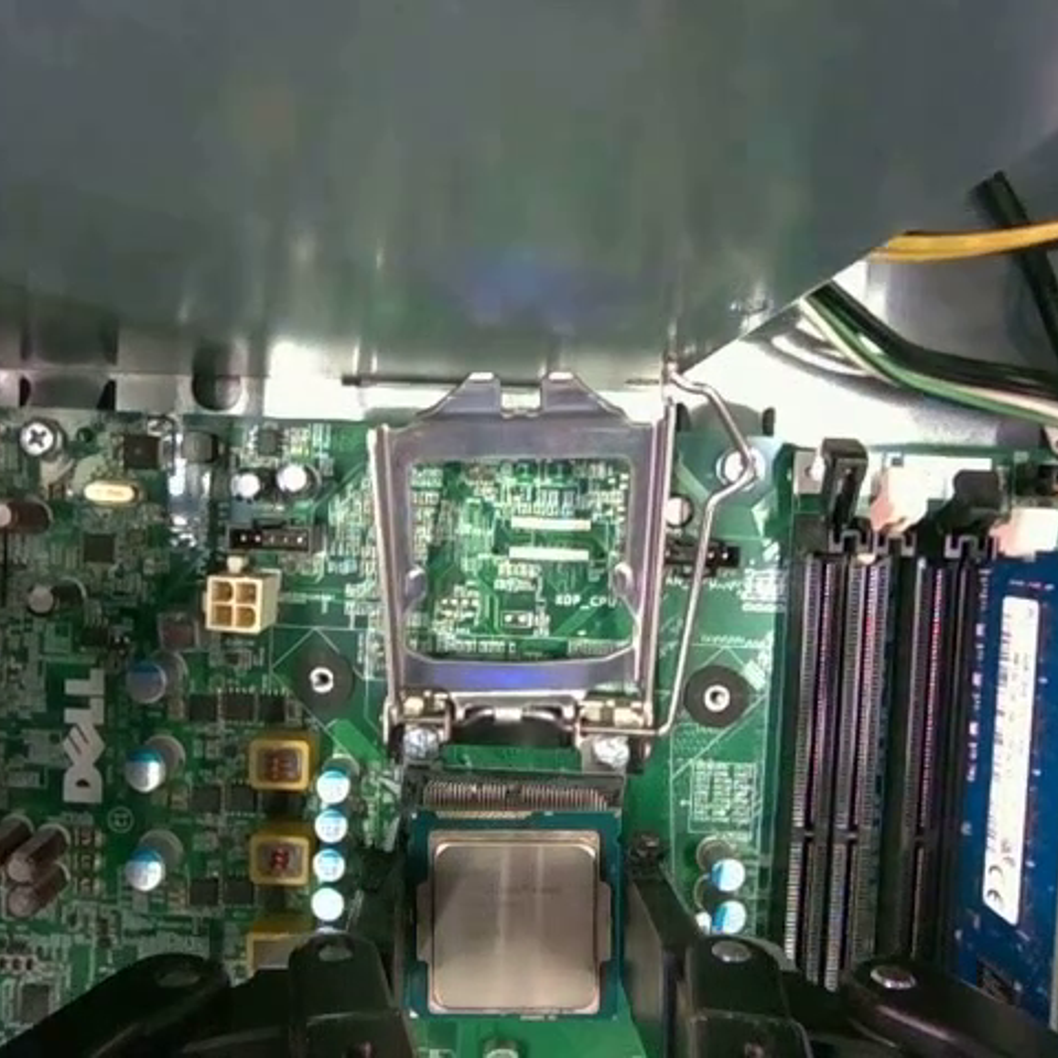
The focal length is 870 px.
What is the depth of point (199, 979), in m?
0.100
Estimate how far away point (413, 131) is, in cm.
5.4
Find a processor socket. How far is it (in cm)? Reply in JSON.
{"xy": [512, 902], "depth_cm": 14.9}
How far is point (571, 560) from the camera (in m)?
0.166
